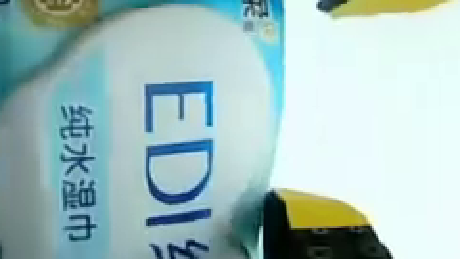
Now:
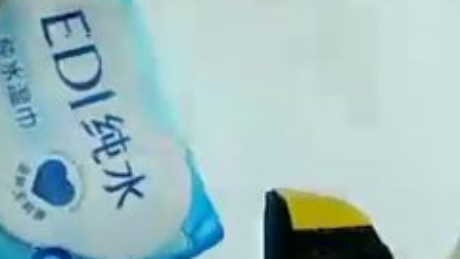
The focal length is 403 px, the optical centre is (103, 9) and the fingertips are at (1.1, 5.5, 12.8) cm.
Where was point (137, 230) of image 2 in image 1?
out of view
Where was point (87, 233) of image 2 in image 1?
out of view
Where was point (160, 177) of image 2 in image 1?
out of view
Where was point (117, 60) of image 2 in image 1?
[232, 159]
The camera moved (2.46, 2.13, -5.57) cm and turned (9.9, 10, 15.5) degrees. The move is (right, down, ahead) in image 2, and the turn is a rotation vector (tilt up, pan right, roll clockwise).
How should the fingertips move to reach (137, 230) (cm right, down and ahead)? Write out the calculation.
In image 1: out of view, so can't triangulate
Depth by eye ≈ 14.1 cm
Right of the camera ≈ 1.3 cm
Down from the camera ≈ 8.7 cm
From the fingertips = (right, down, depth) - fingertips = (1.3, 8.7, 14.1) - (1.1, 5.5, 12.8) = (0.2, 3.2, 1.3) cm
Between the fingers? no
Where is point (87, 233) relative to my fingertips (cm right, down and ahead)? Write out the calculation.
In image 1: out of view, so can't triangulate
Depth by eye ≈ 13.5 cm
Right of the camera ≈ -0.6 cm
Down from the camera ≈ 8.4 cm
From the fingertips = (right, down, depth) - fingertips = (-0.6, 8.4, 13.5) - (1.1, 5.5, 12.8) = (-1.7, 2.9, 0.7) cm
Between the fingers? no
